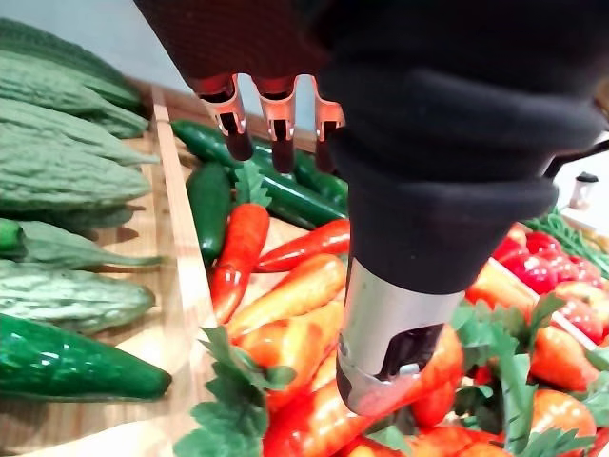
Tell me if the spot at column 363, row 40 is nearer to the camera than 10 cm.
Yes
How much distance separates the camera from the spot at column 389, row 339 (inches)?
3.1 in
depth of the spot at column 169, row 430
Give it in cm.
15.7 cm
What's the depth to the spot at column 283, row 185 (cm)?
39.7 cm
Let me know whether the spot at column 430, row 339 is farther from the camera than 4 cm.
Yes
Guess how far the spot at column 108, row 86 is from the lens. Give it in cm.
34.9 cm
